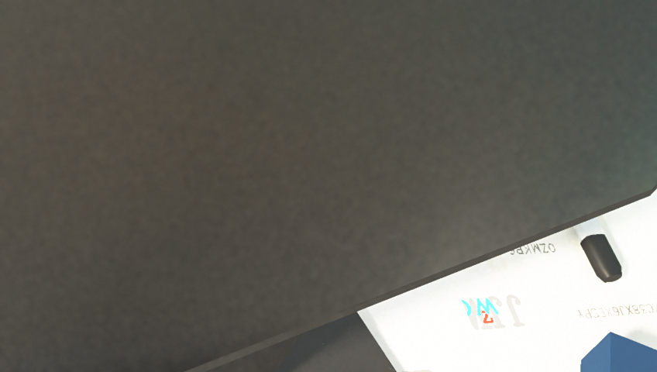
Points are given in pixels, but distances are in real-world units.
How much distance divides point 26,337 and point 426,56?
0.547 ft

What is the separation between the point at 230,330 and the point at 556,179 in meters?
0.187

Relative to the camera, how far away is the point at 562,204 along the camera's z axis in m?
0.682

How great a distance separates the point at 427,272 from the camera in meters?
0.648

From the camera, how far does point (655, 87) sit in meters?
0.610

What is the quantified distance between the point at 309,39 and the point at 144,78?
0.187ft

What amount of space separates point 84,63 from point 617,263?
58.2 cm

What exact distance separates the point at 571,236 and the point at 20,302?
51.7 centimetres

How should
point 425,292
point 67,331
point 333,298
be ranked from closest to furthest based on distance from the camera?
point 67,331, point 333,298, point 425,292

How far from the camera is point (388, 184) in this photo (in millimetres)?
520

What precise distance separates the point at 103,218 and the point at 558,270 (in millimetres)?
492

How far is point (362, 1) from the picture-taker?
0.386m

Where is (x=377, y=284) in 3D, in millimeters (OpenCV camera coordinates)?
(23, 47, 619)

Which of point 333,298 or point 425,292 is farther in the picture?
point 425,292

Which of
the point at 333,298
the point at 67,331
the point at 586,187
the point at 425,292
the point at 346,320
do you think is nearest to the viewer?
the point at 67,331

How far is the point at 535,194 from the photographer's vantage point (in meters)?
0.643

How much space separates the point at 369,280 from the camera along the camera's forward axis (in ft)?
1.994

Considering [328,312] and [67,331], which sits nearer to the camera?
[67,331]

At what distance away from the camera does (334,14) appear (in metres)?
0.383

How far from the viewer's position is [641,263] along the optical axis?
2.884 ft

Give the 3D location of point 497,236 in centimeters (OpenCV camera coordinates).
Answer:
(8.6, 2.6, 66.5)

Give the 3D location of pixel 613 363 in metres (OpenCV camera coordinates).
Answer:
(0.166, 0.104, 0.764)

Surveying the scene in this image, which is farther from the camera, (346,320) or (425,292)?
(425,292)
